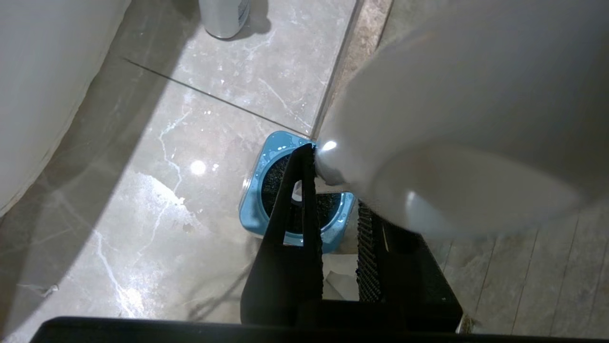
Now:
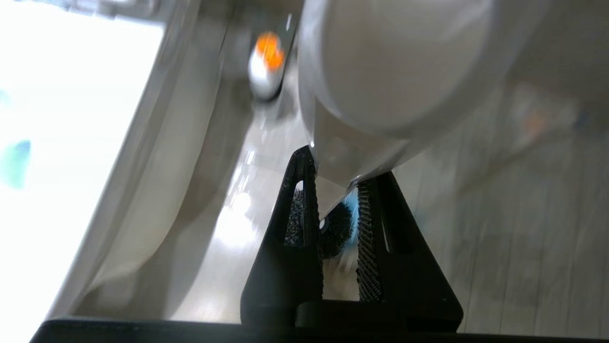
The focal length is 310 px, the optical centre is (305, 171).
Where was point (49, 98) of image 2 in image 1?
out of view
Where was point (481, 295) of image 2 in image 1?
[486, 316]
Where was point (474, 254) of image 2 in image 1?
[487, 261]
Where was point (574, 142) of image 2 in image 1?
out of view
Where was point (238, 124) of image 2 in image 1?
[176, 22]
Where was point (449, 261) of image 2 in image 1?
[454, 268]
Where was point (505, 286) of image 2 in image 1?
[516, 307]
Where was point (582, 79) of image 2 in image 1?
out of view
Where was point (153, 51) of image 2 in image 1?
out of view
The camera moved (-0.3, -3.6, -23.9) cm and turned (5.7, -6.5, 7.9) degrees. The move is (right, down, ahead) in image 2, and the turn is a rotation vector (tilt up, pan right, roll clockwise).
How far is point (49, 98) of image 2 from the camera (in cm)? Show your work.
In image 1: out of view, so can't triangulate
Estimated depth ~ 27.9 cm
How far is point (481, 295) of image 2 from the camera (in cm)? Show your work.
In image 1: (486, 316)
Lens distortion: small
Without the rotation = (486, 316) rotated by (-5.7, 6.5, -7.9) degrees = (572, 337)
Disparity in x = 572 - 481 = 91 px
Pixels from centre = 572 - 305 = 267 px
Depth = (focal length * move right - pixels from centre * move ahead) / disparity = (310 * (-0.3) - 267 * (-23.9)) / 91 = (-93 - (-6381.3)) / 91 = 6288.3 / 91 = 69.1 cm
